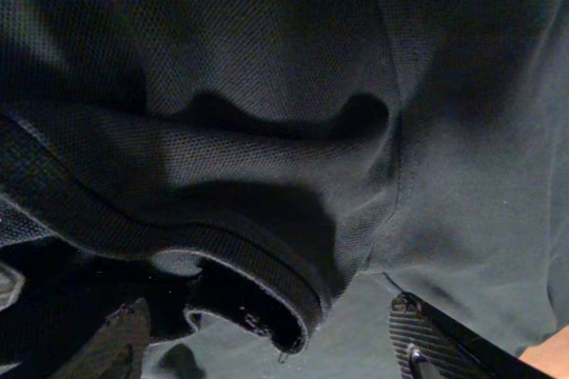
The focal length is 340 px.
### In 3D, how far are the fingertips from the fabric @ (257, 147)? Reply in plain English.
Right now, the fabric @ (257, 147) is 46mm from the gripper tips.

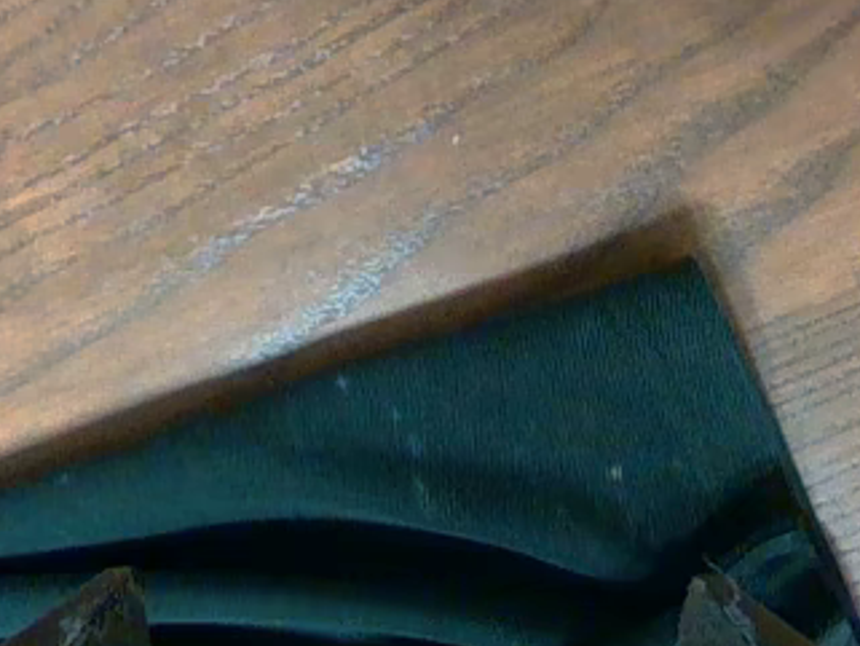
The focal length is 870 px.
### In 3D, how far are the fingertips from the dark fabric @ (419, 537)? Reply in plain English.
Right now, the dark fabric @ (419, 537) is 110mm from the gripper tips.

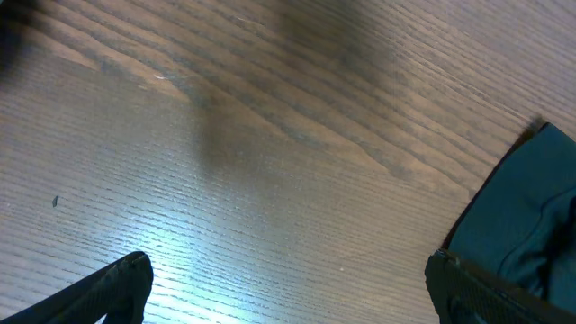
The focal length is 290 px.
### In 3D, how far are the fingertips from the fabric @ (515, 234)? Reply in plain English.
Right now, the fabric @ (515, 234) is 261mm from the gripper tips.

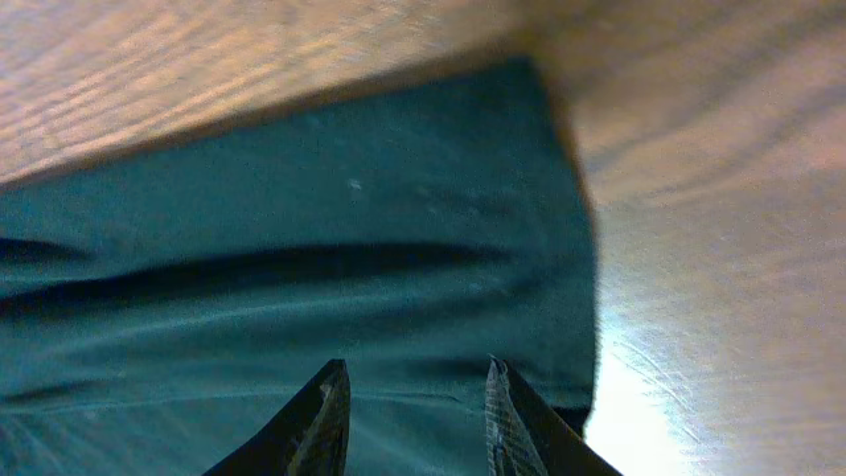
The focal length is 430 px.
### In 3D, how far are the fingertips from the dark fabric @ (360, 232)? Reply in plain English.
Right now, the dark fabric @ (360, 232) is 92mm from the gripper tips.

